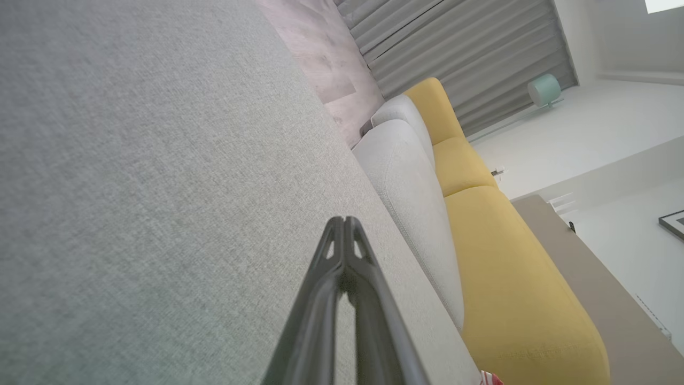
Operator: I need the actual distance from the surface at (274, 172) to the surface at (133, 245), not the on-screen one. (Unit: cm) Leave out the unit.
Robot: 11.1
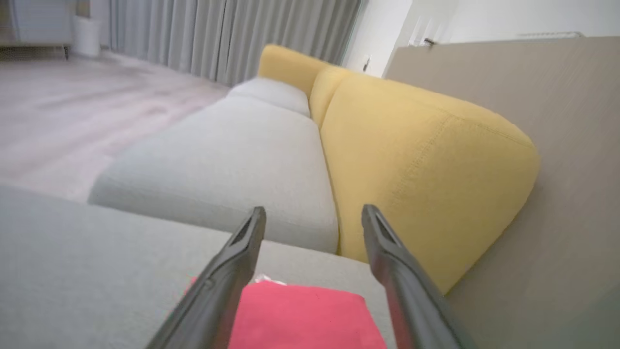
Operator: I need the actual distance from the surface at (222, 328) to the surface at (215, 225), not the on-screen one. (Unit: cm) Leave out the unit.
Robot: 47.0
